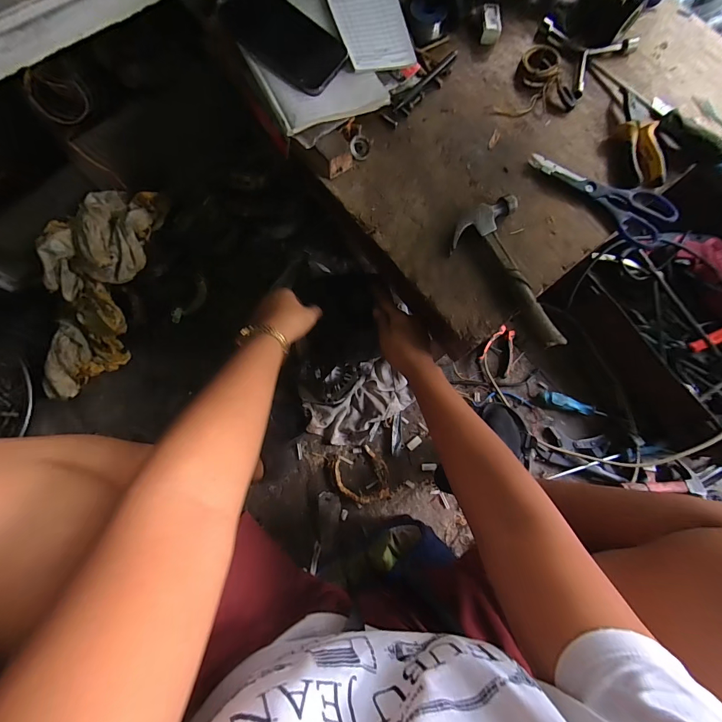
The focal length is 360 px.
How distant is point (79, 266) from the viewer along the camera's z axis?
648 millimetres

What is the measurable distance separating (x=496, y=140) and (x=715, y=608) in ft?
1.897

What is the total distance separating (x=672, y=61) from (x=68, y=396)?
1.167 metres

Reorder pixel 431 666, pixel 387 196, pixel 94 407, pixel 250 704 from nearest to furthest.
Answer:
pixel 250 704 < pixel 431 666 < pixel 387 196 < pixel 94 407

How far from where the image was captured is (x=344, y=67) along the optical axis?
47.2 centimetres

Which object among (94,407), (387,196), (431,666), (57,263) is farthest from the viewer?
(94,407)

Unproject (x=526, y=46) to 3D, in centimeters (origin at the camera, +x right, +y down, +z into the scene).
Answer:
(25.2, -47.9, 54.4)

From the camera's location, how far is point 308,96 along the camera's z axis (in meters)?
0.458

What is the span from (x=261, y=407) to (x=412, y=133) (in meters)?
0.445

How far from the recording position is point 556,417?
767 mm

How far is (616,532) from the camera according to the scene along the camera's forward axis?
379mm

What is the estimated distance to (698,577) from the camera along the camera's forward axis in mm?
321

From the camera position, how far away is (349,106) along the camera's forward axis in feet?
1.528

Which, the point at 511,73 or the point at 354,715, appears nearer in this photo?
the point at 354,715

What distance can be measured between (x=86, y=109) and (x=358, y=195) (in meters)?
0.498

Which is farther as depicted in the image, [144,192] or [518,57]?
[144,192]

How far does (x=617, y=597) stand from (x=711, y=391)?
678mm

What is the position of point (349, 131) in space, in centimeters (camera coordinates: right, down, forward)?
(-1.6, -32.3, 50.1)

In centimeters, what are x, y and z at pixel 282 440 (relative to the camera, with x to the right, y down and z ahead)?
(-16.1, 16.3, 73.3)

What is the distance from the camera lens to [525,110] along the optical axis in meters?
0.524

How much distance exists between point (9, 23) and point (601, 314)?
1.003m

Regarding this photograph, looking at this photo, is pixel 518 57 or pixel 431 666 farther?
pixel 518 57

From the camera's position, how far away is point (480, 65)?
53.8 centimetres
